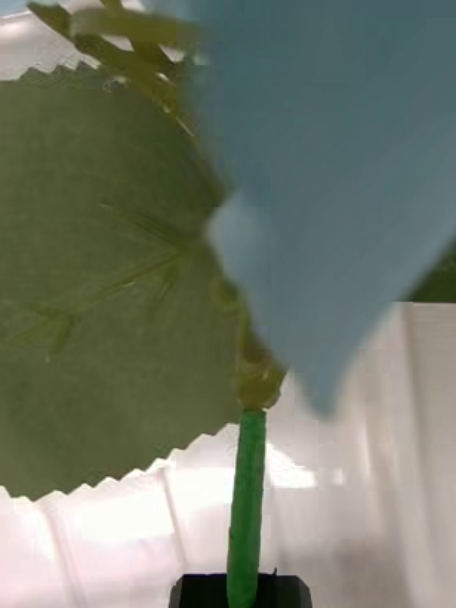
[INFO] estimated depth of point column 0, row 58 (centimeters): 23.8
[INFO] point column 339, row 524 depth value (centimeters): 29.0
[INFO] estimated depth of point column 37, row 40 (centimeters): 23.5
